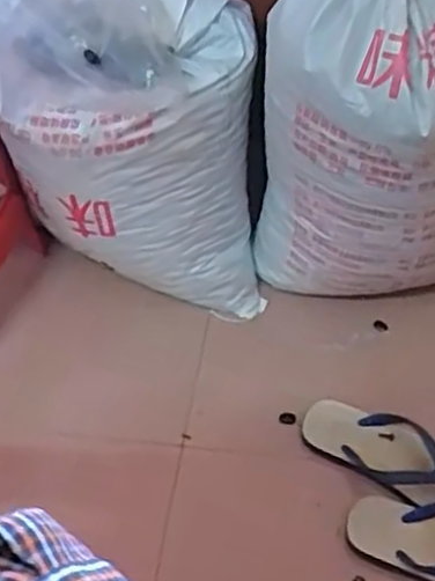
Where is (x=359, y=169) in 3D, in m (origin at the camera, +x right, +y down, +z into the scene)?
(0.168, -0.144, 0.902)

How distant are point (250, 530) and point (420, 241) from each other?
0.416 meters

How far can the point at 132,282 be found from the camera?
1130mm

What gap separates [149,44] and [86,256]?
353 mm

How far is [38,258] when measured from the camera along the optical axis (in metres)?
1.148

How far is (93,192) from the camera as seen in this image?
98.5 cm

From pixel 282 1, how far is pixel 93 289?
1.572ft

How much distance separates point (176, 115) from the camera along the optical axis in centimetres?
92.0

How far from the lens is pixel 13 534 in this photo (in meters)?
0.302

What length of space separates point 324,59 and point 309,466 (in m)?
0.484

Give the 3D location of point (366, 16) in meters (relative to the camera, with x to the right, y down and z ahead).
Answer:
(0.166, -0.305, 0.841)

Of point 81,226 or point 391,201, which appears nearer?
point 391,201

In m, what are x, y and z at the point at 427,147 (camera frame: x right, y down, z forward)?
(0.236, -0.161, 0.844)

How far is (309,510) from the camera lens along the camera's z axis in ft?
2.985

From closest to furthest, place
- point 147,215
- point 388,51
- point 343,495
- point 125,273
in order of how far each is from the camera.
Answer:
1. point 388,51
2. point 343,495
3. point 147,215
4. point 125,273

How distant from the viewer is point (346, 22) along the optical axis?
844 mm

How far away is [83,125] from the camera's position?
0.934 metres

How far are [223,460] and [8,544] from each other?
2.210 feet

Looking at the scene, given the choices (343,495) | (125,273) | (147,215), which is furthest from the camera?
(125,273)

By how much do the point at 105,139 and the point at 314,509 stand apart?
0.504 meters

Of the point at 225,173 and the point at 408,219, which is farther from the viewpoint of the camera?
the point at 225,173

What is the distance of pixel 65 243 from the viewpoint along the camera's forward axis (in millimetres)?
1130

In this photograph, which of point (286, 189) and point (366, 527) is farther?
point (286, 189)
